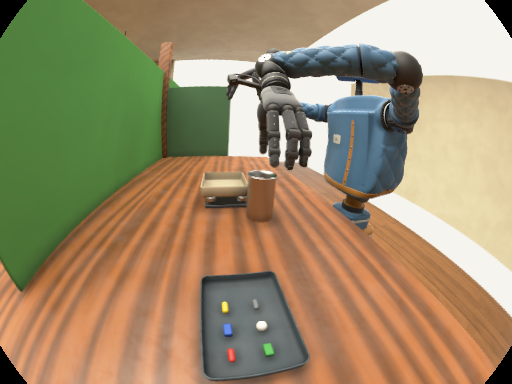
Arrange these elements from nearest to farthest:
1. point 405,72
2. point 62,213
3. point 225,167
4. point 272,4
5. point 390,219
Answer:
1. point 405,72
2. point 62,213
3. point 225,167
4. point 272,4
5. point 390,219

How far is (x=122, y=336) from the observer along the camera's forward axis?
0.406 feet

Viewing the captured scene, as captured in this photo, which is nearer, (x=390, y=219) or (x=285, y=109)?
(x=285, y=109)

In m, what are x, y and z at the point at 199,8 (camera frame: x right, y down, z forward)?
(-0.745, -2.419, 1.393)

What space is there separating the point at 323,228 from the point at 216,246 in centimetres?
25.2

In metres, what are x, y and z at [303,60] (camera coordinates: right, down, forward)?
(0.093, -0.258, 0.279)

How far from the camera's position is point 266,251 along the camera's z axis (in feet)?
1.06

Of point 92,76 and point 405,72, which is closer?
point 405,72

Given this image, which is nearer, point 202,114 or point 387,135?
point 387,135

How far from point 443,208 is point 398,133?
329.2 centimetres

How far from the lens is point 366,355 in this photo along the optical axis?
12.1cm

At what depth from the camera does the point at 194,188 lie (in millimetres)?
606

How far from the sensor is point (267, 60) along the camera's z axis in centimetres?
31.1

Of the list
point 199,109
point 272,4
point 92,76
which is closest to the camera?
point 92,76

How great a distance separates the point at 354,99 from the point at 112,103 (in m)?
0.95

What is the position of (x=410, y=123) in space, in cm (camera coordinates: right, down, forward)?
(48.3, -21.4, 38.6)

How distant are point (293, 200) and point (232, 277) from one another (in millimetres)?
367

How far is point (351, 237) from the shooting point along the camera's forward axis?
37.1 cm

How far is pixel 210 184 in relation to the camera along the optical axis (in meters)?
0.55

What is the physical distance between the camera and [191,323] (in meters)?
0.17

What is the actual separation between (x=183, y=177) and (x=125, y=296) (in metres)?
0.59

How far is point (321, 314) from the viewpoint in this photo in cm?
19.3

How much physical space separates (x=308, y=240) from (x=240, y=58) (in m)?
4.55
